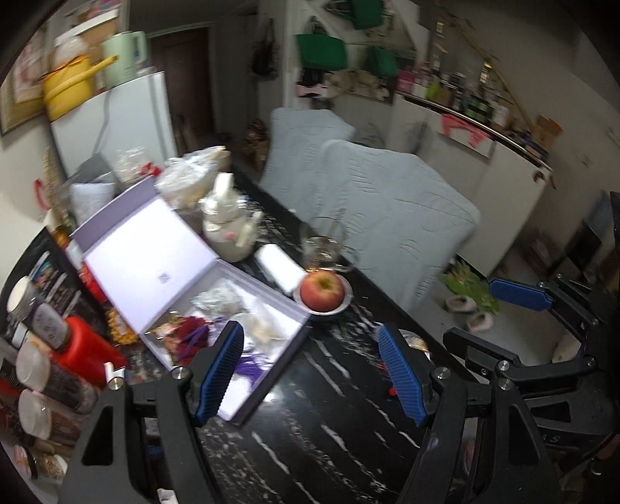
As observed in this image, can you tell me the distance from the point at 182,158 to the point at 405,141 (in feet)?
5.043

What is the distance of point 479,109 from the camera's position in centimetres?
94.8

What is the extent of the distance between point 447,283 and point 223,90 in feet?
12.085

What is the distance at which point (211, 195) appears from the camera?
0.446m

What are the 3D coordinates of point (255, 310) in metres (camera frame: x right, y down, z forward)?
(-0.102, 0.093, 0.445)

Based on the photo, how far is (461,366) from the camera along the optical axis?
376 millimetres

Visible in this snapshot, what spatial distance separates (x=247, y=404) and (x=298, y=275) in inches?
10.46

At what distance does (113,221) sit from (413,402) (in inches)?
22.15

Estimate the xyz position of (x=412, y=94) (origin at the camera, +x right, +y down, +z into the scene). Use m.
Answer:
(0.725, -1.179, 1.242)

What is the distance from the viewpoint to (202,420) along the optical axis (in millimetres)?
61

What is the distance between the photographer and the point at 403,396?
76 millimetres

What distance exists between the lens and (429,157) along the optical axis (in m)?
1.382

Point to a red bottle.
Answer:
(83, 345)

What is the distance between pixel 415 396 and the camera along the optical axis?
0.068m

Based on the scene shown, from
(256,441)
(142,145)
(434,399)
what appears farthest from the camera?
(142,145)

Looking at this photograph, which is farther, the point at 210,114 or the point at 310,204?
the point at 210,114

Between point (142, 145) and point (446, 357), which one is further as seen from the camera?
point (142, 145)

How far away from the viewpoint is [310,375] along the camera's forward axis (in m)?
0.373
